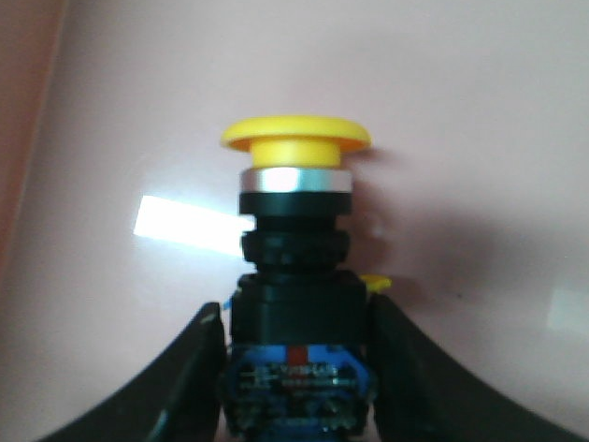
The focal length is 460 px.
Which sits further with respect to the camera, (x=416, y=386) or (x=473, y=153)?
(x=473, y=153)

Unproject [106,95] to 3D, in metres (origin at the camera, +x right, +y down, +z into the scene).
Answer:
(-0.061, -0.041, 0.150)

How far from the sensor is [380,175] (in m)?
0.148

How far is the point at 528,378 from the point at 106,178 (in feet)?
0.481

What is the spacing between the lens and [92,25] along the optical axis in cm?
15.1

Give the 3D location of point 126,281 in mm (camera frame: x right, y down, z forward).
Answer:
(-53, 19, 147)

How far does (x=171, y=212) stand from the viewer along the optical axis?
148 millimetres

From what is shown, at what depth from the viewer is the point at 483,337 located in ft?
0.476

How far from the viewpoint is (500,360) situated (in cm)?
14.5

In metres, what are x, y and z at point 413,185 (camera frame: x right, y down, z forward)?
(0.038, -0.011, 0.147)

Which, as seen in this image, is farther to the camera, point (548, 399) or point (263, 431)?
point (548, 399)

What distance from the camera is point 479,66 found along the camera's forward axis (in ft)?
0.489

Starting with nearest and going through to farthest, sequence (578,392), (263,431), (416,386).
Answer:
(416,386) < (263,431) < (578,392)

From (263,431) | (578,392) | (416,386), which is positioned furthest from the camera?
(578,392)

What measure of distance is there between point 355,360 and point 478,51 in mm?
108

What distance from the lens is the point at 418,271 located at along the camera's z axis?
0.146 metres

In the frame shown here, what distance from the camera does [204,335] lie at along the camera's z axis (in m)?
0.094

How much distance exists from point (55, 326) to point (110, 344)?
0.060 ft

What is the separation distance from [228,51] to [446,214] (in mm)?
88

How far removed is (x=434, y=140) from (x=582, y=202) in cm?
5.0

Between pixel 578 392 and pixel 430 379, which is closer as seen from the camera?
pixel 430 379

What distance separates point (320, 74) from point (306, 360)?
9.2 centimetres

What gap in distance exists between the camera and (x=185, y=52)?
0.494ft
